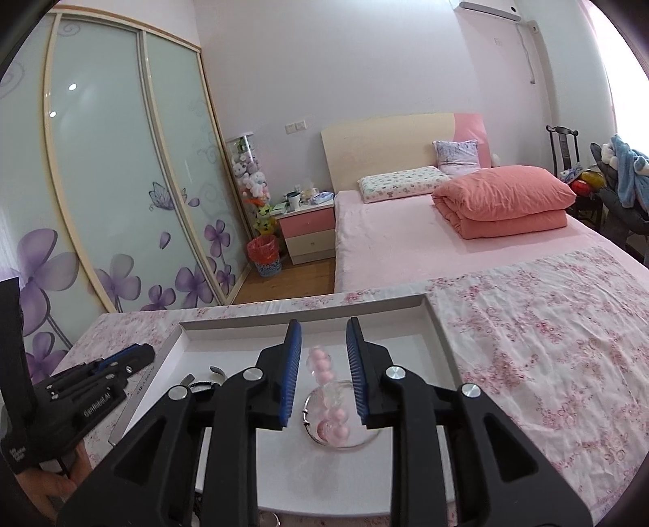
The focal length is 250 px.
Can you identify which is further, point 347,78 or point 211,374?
point 347,78

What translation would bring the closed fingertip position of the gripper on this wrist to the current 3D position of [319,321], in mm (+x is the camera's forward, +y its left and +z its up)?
(151, 6, -30)

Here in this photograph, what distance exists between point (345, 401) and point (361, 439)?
0.137 feet

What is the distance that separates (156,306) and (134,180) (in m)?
0.701

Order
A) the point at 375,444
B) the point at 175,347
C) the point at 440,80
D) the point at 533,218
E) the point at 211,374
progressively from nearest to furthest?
the point at 375,444, the point at 211,374, the point at 175,347, the point at 533,218, the point at 440,80

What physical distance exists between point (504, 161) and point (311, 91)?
6.445 ft

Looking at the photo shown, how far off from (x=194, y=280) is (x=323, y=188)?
1.340m

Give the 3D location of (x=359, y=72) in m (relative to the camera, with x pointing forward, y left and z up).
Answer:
(1.657, -0.305, 1.616)

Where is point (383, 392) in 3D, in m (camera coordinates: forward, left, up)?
(0.072, -0.019, -0.042)

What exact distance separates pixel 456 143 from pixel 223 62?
2.212 metres

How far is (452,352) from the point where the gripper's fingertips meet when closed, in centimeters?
12.3

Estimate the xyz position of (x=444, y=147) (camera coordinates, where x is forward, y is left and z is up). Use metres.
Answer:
(1.736, -0.993, 0.956)

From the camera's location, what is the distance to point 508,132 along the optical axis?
172.2cm

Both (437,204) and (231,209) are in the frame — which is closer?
(437,204)

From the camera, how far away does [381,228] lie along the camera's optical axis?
1282 mm

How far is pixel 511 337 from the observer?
0.202 m

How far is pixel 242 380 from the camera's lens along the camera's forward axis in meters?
0.074

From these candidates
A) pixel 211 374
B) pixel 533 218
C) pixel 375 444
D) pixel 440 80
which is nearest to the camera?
pixel 375 444

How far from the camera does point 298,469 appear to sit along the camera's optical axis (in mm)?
147

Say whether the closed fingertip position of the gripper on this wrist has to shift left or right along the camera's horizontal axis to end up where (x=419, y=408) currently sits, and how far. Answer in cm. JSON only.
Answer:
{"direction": "right", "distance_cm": 2.6}

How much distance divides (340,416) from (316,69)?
2.321 meters

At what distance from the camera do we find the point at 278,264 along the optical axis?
2.069 metres

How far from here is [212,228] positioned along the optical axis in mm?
1755

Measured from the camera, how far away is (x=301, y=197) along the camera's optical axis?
6.735ft

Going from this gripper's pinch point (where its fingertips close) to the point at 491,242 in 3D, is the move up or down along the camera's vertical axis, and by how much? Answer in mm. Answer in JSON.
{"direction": "up", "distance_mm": 127}

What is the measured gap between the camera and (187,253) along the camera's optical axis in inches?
57.03

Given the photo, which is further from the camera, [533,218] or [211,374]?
[533,218]
